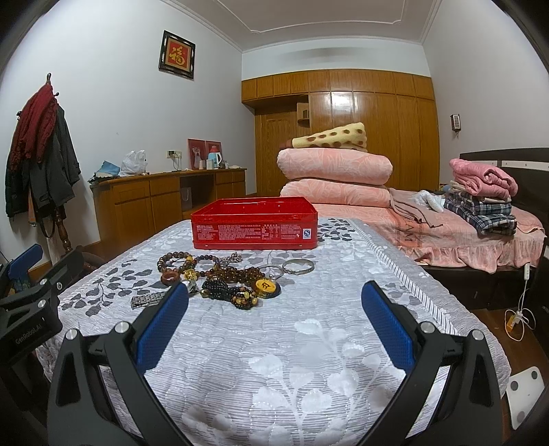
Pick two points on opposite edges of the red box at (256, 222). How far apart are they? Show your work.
Physical span ≈ 23.8 cm
Endpoints: (191, 224), (317, 222)
Span in the image = √((317 - 191)² + (224 - 222)²) = 126 px
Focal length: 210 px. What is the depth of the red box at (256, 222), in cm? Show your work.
Depth = focal length × physical span / span in the image = 210 × 23.8 / 126 = 39.7 cm
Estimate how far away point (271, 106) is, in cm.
383.7
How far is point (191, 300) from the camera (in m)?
0.230
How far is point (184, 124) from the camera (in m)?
2.359
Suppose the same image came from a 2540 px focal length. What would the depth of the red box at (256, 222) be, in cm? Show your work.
Depth = focal length × physical span / span in the image = 2540 × 23.8 / 126 = 479.8 cm
